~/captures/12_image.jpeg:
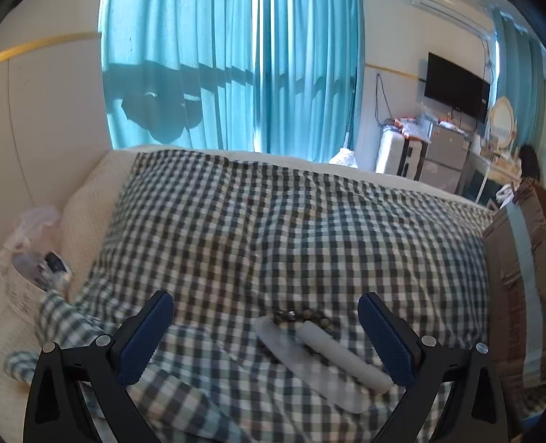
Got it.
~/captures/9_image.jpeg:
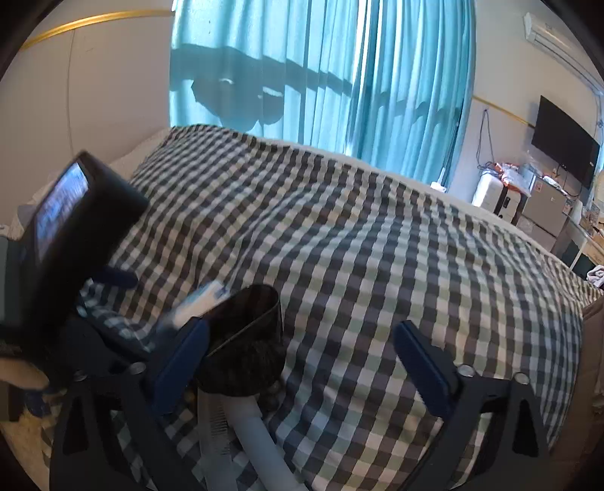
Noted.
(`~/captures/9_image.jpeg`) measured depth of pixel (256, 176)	0.280 m
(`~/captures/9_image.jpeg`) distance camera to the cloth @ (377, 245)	0.194 m
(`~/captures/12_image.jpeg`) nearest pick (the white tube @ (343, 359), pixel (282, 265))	the white tube @ (343, 359)
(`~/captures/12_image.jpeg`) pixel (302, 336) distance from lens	0.229 m
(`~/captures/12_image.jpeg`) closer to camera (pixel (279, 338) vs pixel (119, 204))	pixel (279, 338)
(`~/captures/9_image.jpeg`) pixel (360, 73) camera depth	1.452 m
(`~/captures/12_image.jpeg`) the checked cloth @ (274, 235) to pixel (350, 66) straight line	1.978 m
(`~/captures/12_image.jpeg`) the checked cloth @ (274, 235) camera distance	0.316 m
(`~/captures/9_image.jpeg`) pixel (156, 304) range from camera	0.189 m
